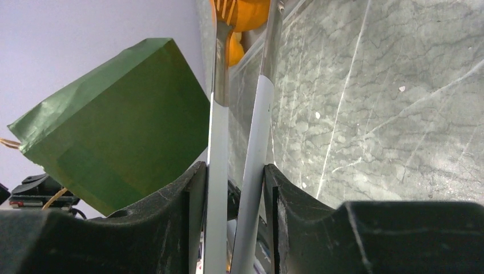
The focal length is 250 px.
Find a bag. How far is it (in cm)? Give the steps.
Pixel: (113, 135)
Edge pixels: (51, 175), (199, 84)
Apparent span = sqrt((199 - 51)**2 + (175 - 84)**2) = 174 px
Physical span ~ 25.7 cm
Distance from the camera = focal length * physical span / apparent span = 250 * 25.7 / 174 = 36.9 cm
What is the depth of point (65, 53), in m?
0.704
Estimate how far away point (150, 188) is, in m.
0.412
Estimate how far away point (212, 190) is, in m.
0.135
